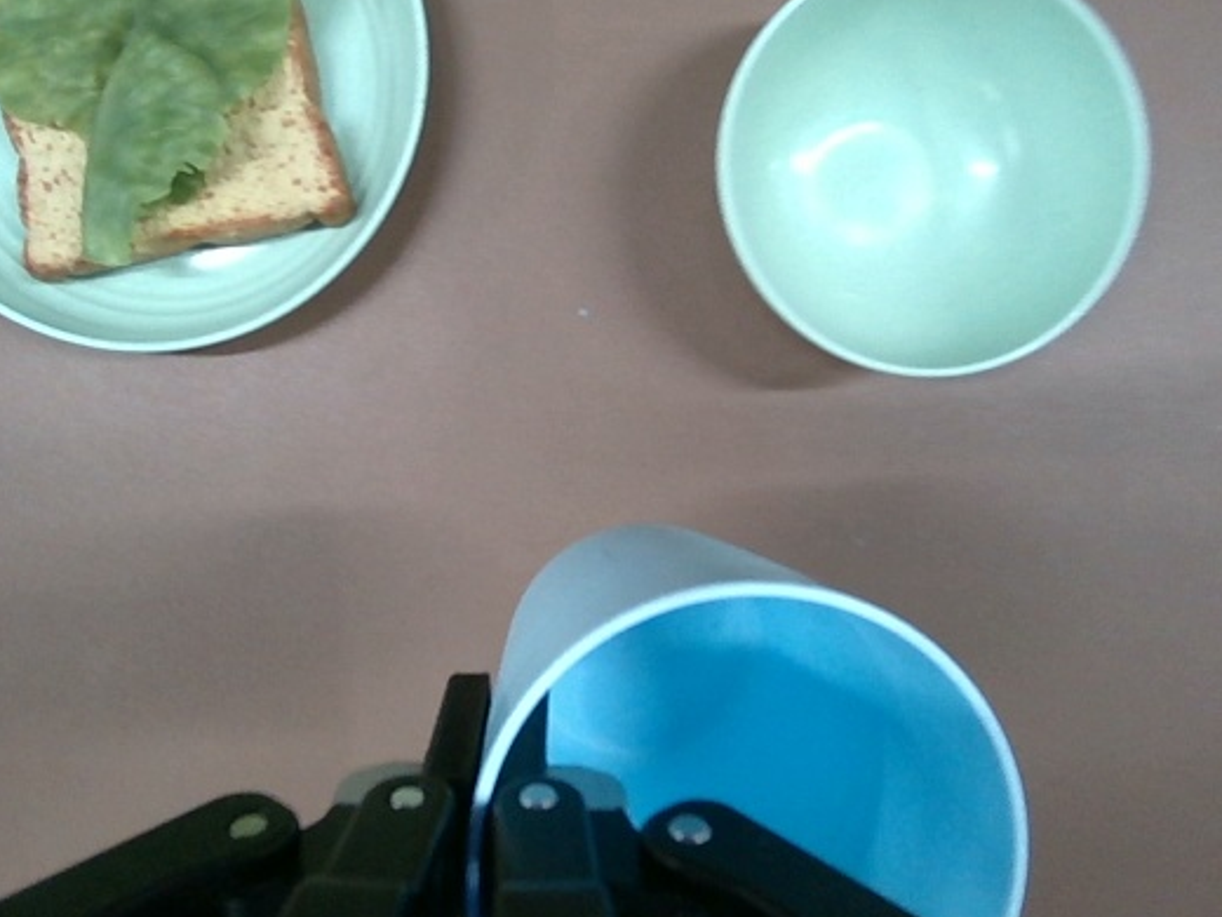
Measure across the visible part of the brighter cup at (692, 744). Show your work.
Physical span ~ 7.6 cm
Endpoints: (488, 746), (1007, 741)
Span in the image = sqrt((1007 - 488)**2 + (746 - 741)**2) = 519 px
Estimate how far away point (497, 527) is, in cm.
34.4
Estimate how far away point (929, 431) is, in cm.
34.4
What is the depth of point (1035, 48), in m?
0.30
